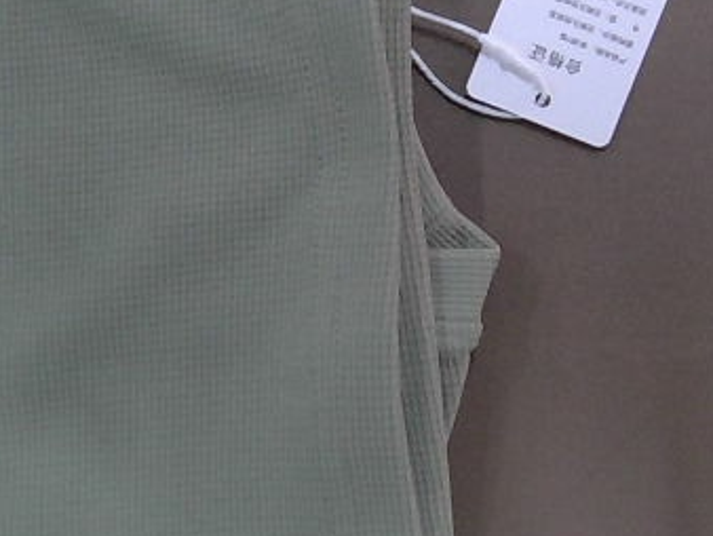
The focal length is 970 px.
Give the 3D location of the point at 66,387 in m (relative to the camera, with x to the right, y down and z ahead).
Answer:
(-0.076, 0.031, 0.260)

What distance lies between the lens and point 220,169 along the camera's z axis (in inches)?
10.16

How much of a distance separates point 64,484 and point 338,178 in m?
0.11

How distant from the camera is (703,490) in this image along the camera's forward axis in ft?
0.81

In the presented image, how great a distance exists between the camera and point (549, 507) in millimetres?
252

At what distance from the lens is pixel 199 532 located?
25.5 cm

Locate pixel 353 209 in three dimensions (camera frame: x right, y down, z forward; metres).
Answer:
(-0.001, -0.015, 0.253)

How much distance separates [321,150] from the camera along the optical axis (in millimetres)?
256

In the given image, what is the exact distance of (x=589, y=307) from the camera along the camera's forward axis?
253mm

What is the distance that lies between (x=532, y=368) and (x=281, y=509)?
0.07 meters

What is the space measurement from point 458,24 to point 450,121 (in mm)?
26

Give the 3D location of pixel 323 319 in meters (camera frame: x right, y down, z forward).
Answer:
(-0.008, 0.013, 0.253)

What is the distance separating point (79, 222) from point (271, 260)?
0.05 metres

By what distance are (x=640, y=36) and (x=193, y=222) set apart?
0.13m

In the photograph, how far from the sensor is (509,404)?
254mm

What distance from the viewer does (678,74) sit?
0.25 meters

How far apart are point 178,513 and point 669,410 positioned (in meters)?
0.13

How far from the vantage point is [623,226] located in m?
0.25
